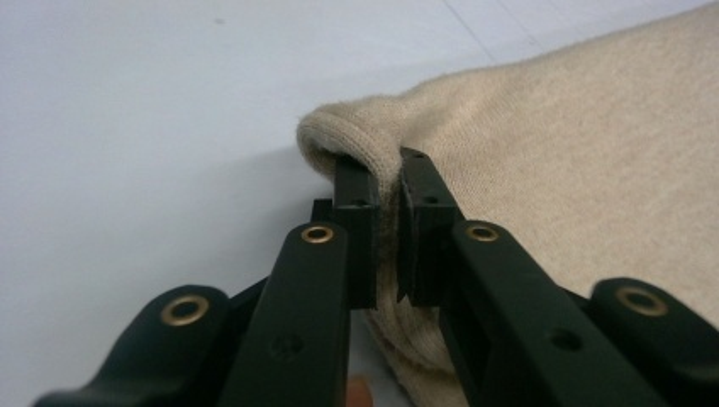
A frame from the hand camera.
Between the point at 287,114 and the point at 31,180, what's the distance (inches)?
Roughly 3in.
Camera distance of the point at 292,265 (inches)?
3in from the camera.
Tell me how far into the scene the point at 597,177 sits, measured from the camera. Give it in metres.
0.13m.
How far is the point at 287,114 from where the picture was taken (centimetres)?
It's about 14cm away.
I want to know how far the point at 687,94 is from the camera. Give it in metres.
0.15m.
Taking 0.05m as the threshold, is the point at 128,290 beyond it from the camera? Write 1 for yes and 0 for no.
1
